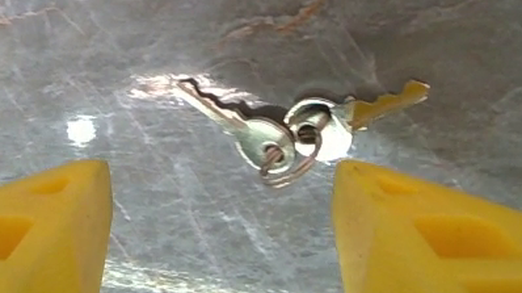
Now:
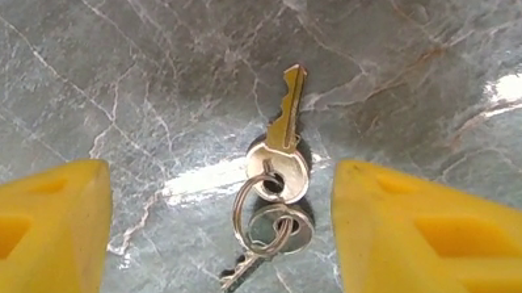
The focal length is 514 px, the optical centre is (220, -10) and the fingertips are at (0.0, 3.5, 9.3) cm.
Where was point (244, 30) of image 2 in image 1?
out of view
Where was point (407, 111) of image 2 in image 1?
[188, 8]
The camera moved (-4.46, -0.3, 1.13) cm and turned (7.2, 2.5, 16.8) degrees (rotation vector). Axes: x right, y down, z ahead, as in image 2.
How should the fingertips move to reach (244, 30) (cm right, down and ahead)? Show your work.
Same point in image 1: out of view, so can't triangulate
Depth ≈ 10.4 cm
Right of the camera = (x − centre x) × depth ÷ focal length = (244 − 220) × 10.4 ÷ 514 = 0.5 cm
Down from the camera = (y − centre y) × depth ÷ focal length = (30 − (-10)) × 10.4 ÷ 514 = 0.8 cm
From the fingertips = (right, down, depth) − fingertips = (0.5, 0.8, 10.4) − (0.0, 3.5, 9.3) = (0.5, -2.7, 1.1) cm
Between the fingers? no
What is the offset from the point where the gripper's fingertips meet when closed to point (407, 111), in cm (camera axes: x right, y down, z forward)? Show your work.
Same point in image 1: (188, 8)
Lens distortion: small
Without the rotation = (188, 8) rotated by (-7.2, -2.5, -16.8) degrees = (181, 85)
Parallax in x = 181 − 407 = -226 px
Pixels from centre = 181 − 220 = -39 px
Depth = (focal length × move right − pixels from centre × move ahead) ÷ parallax = (514 × (-4.46) − (-39) × 1.13) ÷ (-226) = (-2292.44 − (-44.07)) ÷ (-226) = -2248.37 ÷ (-226) = 9.9 cm
Right of the camera = (x − centre x) × depth ÷ focal length = (407 − 220) × 9.9 ÷ 514 = 3.6 cm
Down from the camera = (y − centre y) × depth ÷ focal length = (111 − (-10)) × 9.9 ÷ 514 = 2.3 cm
From the fingertips = (right, down, depth) − fingertips = (3.6, 2.3, 9.9) − (0.0, 3.5, 9.3) = (3.6, -1.2, 0.6) cm
Between the fingers? maybe
